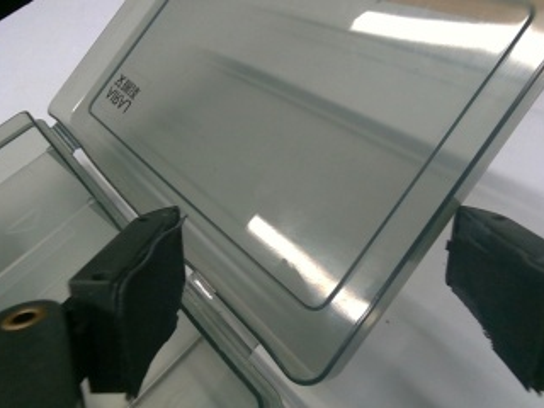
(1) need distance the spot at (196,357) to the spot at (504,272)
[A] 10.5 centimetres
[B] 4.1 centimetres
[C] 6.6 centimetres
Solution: A
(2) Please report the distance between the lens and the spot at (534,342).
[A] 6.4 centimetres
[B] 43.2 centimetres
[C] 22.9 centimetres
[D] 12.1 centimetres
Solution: A
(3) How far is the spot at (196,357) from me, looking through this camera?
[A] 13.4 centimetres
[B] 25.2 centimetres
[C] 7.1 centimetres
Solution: A
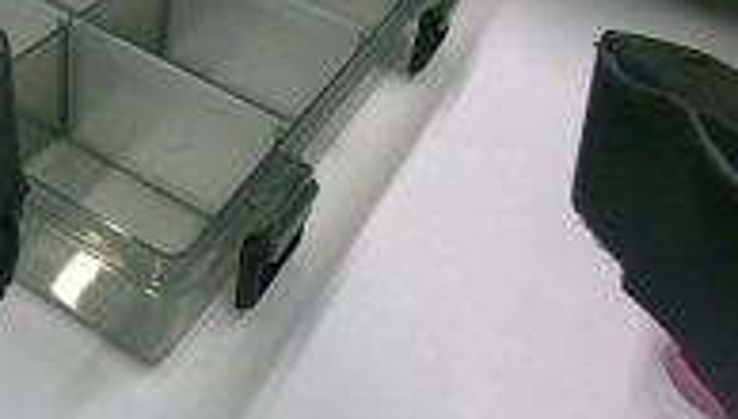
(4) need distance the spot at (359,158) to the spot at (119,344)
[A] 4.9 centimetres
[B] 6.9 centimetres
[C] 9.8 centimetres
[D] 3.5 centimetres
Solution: C
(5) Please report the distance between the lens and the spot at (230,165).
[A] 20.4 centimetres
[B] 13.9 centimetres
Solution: A
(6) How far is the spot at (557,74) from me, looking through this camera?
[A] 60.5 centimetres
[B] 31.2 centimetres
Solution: B
